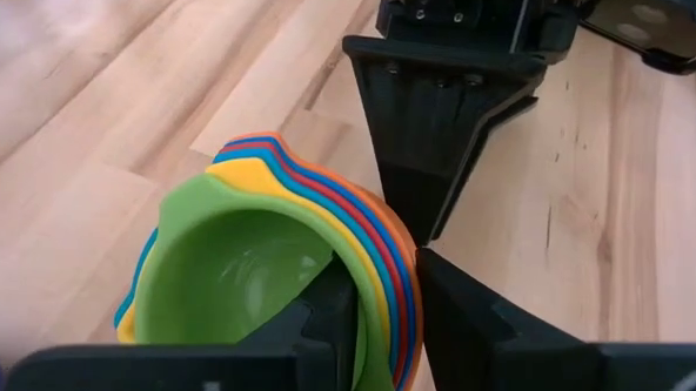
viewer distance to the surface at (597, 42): 264 mm.
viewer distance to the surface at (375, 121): 120 mm.
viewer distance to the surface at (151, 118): 227 mm.
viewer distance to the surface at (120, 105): 232 mm.
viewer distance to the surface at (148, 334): 97 mm.
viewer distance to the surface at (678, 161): 211 mm.
